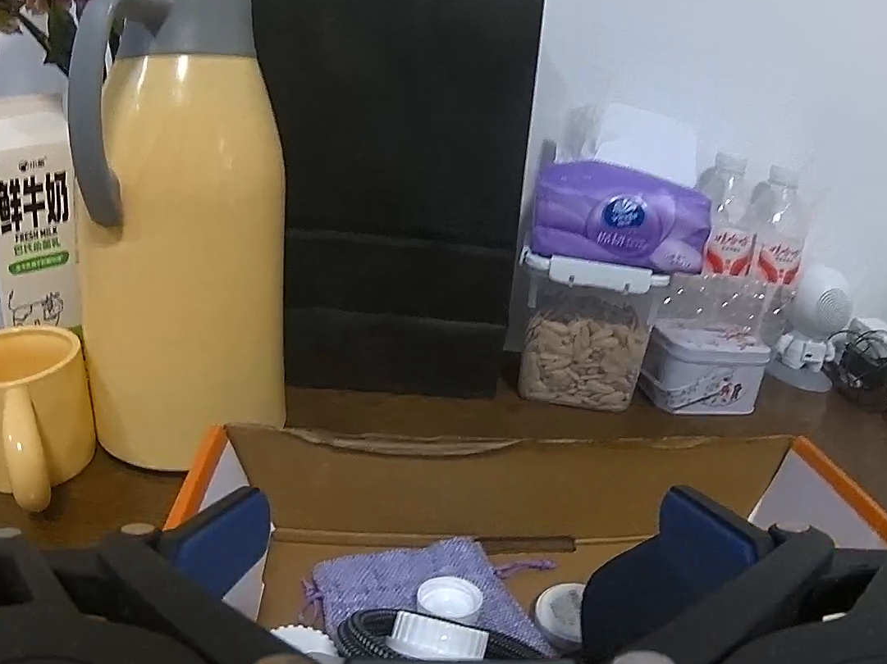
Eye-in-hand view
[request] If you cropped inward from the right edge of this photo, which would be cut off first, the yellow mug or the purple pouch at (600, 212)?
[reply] The purple pouch
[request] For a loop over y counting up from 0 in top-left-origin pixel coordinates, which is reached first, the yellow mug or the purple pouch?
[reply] The purple pouch
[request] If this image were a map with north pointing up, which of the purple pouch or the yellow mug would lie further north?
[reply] The purple pouch
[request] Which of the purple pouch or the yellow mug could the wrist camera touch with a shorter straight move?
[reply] The yellow mug
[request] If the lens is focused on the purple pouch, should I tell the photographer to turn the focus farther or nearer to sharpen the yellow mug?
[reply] Nearer
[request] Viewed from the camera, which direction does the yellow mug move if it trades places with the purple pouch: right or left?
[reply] Right
